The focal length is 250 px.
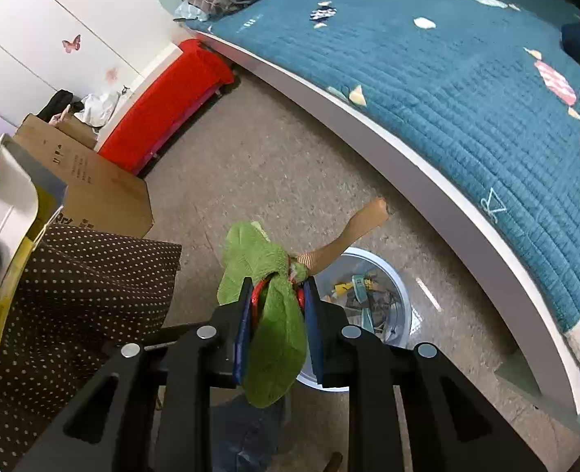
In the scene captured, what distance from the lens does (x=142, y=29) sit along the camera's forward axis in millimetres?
852

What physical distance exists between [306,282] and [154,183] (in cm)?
135.7

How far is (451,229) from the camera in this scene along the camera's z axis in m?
0.285

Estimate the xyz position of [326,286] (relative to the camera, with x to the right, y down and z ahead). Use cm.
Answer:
(8.6, 12.0, 58.3)

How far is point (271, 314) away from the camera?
4.00 inches

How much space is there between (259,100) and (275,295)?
114.5 centimetres

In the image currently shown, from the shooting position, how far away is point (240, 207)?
89.2 centimetres

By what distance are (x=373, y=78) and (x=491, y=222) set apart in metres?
0.241

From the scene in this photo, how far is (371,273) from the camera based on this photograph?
0.498 m

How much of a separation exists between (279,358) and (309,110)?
531mm

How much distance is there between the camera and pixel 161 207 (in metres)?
1.116

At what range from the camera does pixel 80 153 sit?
82.6 centimetres

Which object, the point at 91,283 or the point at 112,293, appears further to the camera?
the point at 112,293

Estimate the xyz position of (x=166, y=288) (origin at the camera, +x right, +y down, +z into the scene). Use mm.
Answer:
(-212, 93, 394)

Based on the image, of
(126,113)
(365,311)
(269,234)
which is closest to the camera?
(365,311)

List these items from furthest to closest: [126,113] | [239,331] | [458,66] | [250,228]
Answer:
[126,113], [458,66], [250,228], [239,331]

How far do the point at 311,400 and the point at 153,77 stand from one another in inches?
57.02

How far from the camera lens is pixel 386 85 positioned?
0.903 feet

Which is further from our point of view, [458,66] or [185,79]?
[185,79]

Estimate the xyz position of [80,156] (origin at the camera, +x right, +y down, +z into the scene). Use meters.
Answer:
(-0.967, -0.353, 0.823)

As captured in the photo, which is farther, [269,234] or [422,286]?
[269,234]

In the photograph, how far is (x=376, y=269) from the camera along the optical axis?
426 millimetres

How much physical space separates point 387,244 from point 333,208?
7.64 inches
